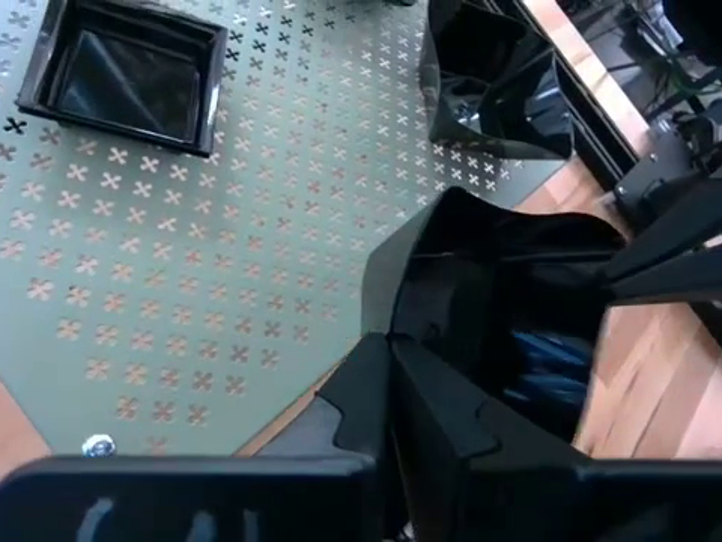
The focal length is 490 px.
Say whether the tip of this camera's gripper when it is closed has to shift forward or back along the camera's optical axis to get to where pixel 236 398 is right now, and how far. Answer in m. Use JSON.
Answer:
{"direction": "forward", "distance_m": 0.059}

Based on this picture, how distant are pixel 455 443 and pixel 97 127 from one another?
0.169 meters

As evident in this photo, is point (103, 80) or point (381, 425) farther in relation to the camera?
point (103, 80)

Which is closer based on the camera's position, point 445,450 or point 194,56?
point 445,450

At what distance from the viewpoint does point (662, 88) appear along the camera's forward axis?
2039mm

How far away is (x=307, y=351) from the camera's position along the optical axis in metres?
0.187

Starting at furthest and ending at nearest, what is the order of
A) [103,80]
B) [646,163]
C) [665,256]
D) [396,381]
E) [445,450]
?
1. [646,163]
2. [103,80]
3. [665,256]
4. [396,381]
5. [445,450]

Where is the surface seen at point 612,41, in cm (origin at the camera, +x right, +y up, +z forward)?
(105.6, 96.3, 206.3)

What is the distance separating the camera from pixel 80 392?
0.148 metres

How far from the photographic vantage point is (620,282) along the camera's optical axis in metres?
0.132

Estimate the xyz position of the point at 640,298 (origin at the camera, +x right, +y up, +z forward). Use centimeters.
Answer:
(7.5, -0.8, 13.2)

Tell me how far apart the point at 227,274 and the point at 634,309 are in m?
0.489

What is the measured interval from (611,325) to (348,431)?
20.13 inches

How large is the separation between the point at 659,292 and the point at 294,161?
147mm

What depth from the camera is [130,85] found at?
179 mm

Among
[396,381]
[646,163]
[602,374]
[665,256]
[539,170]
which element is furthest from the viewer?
[646,163]

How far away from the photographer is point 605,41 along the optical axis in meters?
2.080

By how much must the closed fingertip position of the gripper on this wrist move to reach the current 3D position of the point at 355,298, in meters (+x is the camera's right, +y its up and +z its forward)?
(-0.010, 0.008, 0.094)

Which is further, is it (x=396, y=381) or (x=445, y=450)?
(x=396, y=381)

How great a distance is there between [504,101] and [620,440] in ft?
1.141

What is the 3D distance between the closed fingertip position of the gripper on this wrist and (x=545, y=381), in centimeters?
6.5

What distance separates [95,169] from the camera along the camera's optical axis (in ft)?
0.566

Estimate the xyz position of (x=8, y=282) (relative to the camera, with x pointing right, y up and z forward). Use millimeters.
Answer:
(-111, -4, 149)

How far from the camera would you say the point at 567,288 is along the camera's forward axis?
5.92 inches

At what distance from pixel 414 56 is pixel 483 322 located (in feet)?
0.580

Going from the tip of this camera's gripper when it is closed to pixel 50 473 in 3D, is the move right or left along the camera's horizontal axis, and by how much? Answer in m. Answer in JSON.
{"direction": "left", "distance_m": 0.029}

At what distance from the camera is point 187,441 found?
15.7 cm
